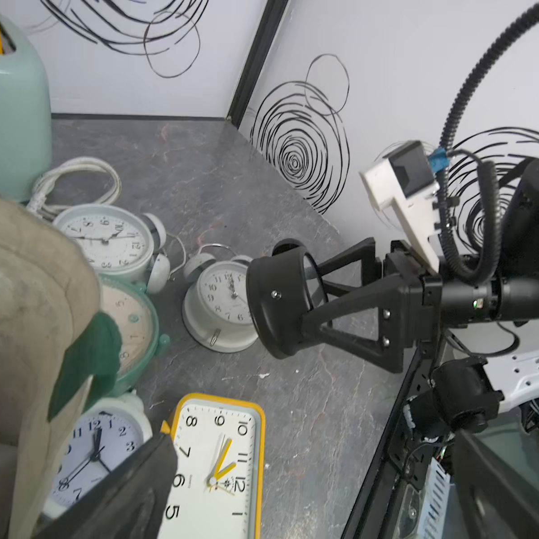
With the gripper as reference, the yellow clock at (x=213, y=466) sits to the left.
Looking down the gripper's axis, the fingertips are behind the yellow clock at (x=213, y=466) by 4.8 inches.
